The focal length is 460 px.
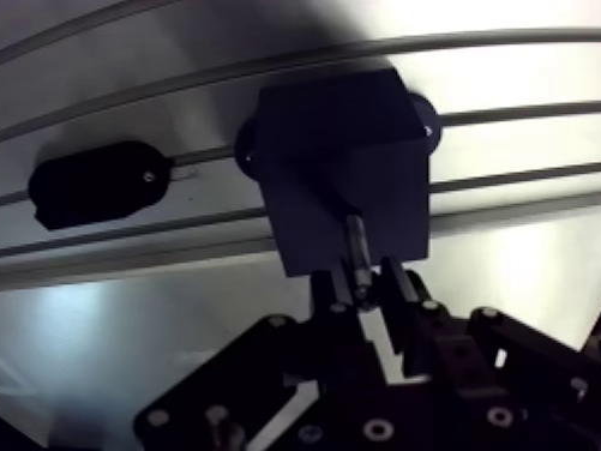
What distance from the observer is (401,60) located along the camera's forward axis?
9.01 inches

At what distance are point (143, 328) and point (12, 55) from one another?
0.251 metres

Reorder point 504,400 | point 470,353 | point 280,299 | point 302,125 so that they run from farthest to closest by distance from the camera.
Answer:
point 280,299 → point 302,125 → point 470,353 → point 504,400

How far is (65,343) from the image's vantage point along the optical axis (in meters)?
0.398

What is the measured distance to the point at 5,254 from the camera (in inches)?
12.91

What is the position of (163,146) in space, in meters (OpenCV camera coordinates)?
(-0.081, -0.047, 0.264)

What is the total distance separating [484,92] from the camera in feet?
0.792

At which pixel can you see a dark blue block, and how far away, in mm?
[346,168], 194 mm

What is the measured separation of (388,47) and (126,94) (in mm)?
148

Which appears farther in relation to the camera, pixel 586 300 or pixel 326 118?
pixel 586 300

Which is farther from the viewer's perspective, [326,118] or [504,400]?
[326,118]

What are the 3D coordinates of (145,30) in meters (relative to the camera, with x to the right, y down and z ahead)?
(-0.079, -0.102, 0.214)

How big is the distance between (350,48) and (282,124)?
0.062m

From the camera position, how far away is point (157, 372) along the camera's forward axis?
431 mm

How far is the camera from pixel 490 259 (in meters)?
0.322

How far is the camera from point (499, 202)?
11.68 inches

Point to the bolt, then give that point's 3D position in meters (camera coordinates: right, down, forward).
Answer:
(355, 244), at (0.023, 0.008, 0.192)

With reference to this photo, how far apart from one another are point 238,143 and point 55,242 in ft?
0.576

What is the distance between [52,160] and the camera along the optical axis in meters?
0.265
